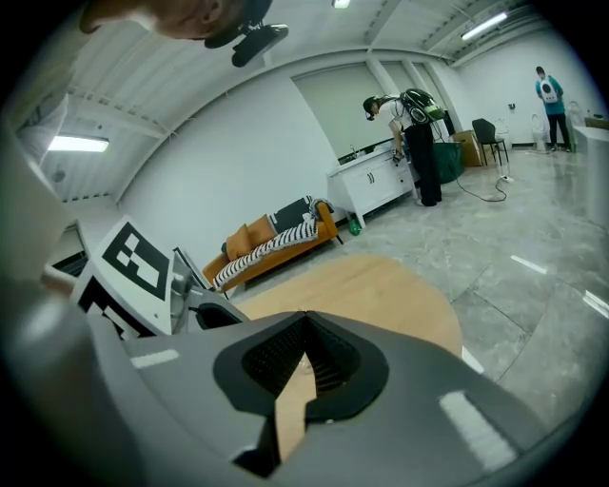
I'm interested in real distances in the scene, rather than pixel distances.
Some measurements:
- dist the point at [377, 168] to the point at [286, 175]: 1.16 m
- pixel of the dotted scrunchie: can't see any dotted scrunchie
- the point at [195, 317] z-depth: 0.11 m
- the point at [207, 154]/the table at [381, 284] closer to camera: the table at [381, 284]
